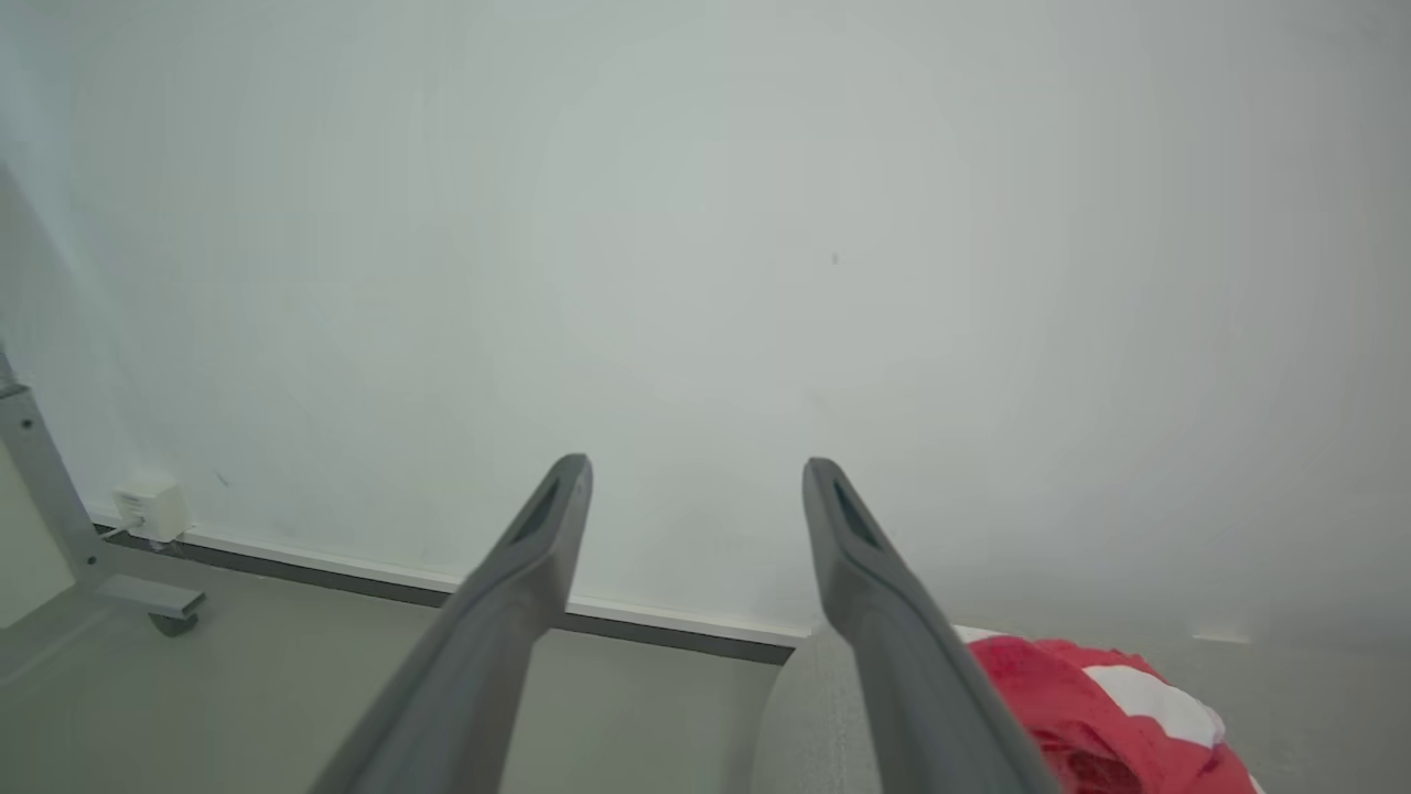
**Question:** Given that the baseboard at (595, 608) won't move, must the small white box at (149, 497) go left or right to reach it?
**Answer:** Right.

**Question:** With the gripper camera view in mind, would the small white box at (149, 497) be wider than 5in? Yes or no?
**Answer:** No.

